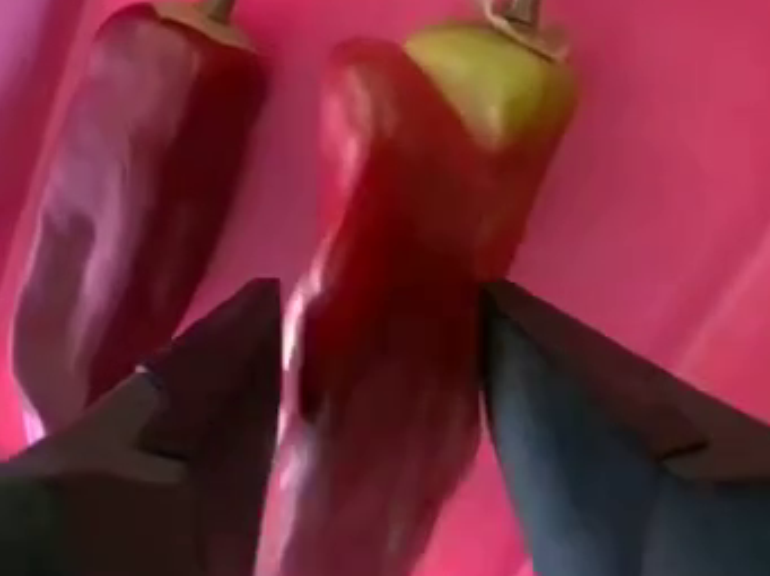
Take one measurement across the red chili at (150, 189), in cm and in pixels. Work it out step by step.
Actual size ≈ 4.0 cm
Edges: (55, 160), (227, 213)
Size in the image = √((227 - 55)² + (213 - 160)²) = 180 px
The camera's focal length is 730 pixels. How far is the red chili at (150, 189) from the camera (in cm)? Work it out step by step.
Distance from the camera = focal length × actual size / size in the image = 730 × 4.0 / 180 = 16.2 cm
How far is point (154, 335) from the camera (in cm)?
17.0
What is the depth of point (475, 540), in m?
0.178
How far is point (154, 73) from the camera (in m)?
0.149
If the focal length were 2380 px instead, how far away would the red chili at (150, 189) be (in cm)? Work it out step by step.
Distance from the camera = focal length × actual size / size in the image = 2380 × 4.0 / 180 = 52.9 cm
